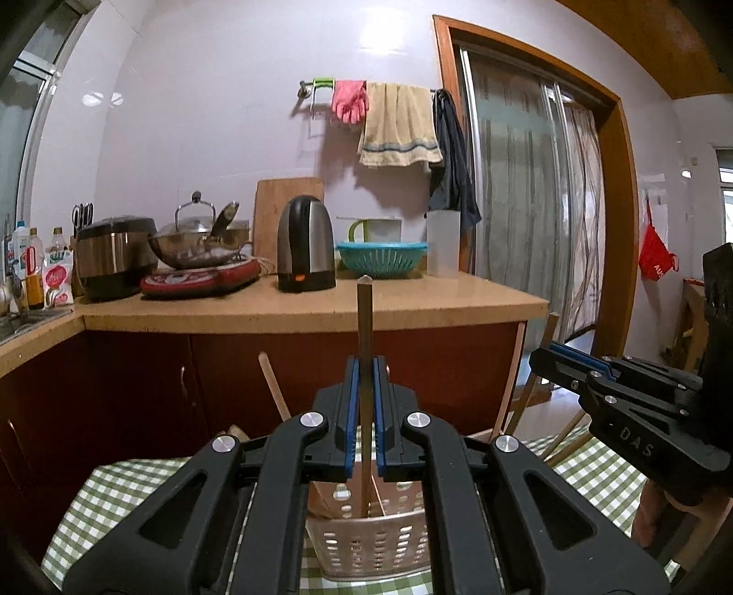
Could you check which is nearer to the camera, the beige towel at (399, 126) or the electric kettle at (306, 245)?
The electric kettle

What's the camera depth reading for the pink glove at (350, 101)?
About 32.0 inches

distance camera the surface at (262, 223)
About 37.1 inches

am i right that the surface at (412, 499) is further from camera than the wok at (197, 245)
Yes or no?
No

How far into the scene is the kitchen counter at (321, 307), counting from the camera?
About 20.5 inches

How far away does the teal colander at (383, 259) sit from the point where this was shot?
About 30.8 inches

20 inches — is the surface at (532, 174) closer than that to the camera? Yes or no?
No

